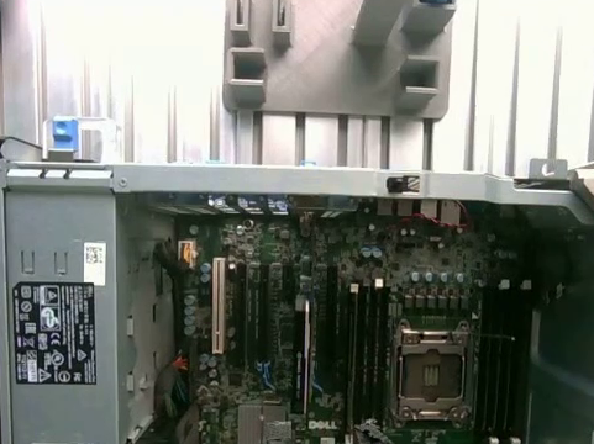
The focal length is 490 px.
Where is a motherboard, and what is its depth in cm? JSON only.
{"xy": [332, 322], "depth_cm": 44.6}
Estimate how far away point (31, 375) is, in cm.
30.0
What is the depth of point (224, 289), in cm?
43.2
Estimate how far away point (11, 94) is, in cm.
44.7
